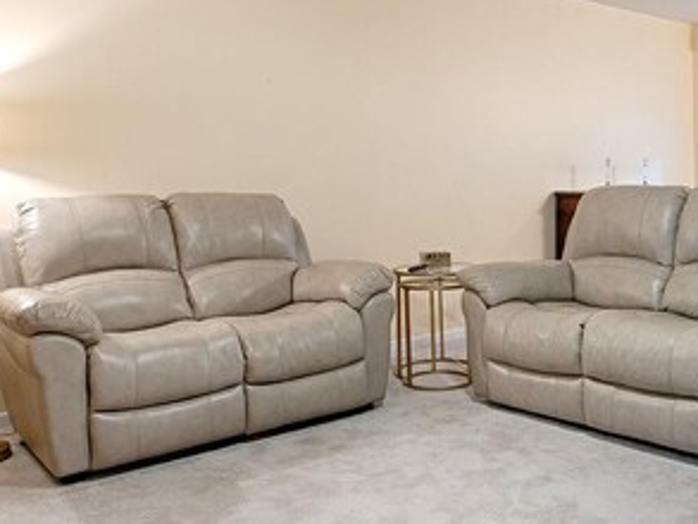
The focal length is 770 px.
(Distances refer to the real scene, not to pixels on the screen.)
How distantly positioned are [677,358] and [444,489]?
3.39 feet

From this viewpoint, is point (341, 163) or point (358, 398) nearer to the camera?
point (358, 398)

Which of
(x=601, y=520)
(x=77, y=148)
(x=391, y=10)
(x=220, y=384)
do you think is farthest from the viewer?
(x=391, y=10)

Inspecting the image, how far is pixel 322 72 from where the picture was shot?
478 centimetres

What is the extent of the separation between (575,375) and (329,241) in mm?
2014

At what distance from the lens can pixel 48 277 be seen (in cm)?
366

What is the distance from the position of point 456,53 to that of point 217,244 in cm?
229

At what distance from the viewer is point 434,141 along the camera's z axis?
17.1 feet

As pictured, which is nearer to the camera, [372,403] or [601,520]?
[601,520]

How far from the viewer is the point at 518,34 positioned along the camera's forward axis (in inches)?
219

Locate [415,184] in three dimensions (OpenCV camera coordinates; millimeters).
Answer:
(470, -529, 5170)

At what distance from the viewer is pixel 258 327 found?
356 cm

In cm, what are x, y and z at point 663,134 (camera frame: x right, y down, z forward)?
(293, -119, 668)

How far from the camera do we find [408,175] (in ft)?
16.9

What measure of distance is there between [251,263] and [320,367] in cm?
76

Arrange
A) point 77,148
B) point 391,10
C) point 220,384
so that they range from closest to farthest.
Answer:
point 220,384, point 77,148, point 391,10

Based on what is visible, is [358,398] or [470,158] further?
[470,158]

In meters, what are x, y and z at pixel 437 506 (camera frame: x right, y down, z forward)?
(0.32, 0.84, 2.70)

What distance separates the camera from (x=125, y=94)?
423cm

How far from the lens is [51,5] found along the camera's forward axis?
4031 millimetres

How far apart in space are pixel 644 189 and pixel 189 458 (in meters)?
2.53

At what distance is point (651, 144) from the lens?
657cm

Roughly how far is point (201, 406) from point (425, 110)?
2644 mm
